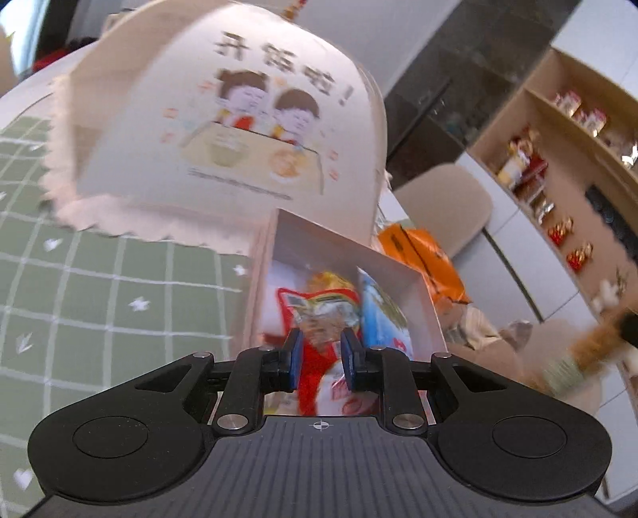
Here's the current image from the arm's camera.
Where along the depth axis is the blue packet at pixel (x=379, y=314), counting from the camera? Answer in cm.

about 25.5 cm

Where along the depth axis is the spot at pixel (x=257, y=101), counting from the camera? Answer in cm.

about 28.4 cm

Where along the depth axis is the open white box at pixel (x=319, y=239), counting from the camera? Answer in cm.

about 30.7 cm

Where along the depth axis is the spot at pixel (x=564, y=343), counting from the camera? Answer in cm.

about 66.7 cm

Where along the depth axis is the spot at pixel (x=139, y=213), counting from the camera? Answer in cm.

about 26.2 cm

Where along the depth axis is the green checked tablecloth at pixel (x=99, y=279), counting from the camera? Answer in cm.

about 20.6 cm

